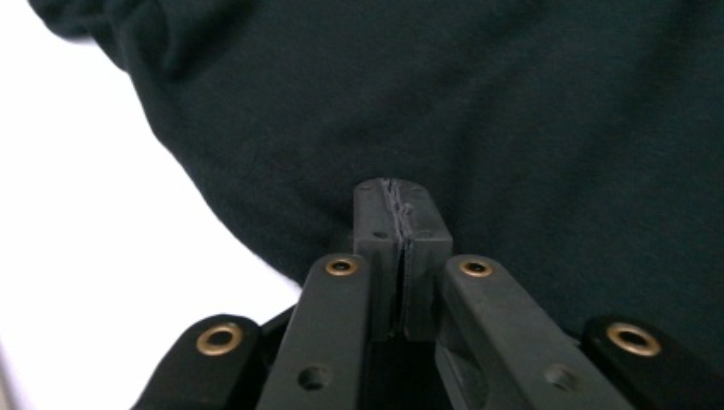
**How far does the camera sit from the spot at pixel (128, 357)? Tell me briefly.**
0.109 m, roughly.

**Determine whether the spot at pixel (326, 70) is positioned at a distance of less than 0.06 m from the camera. Return a boolean.**
false

**Is it more than 0.3 m from the camera to the spot at pixel (545, 134)? Return a boolean.**
false

**At what distance from the camera does the spot at pixel (142, 294) appear? Answer in a sentence.**
It's 0.117 m away.

